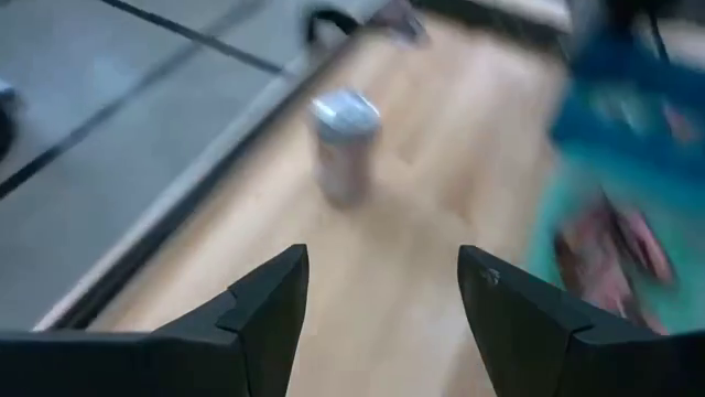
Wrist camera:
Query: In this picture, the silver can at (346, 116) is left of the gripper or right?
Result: Left.
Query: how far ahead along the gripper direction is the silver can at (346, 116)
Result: 24.4 cm.
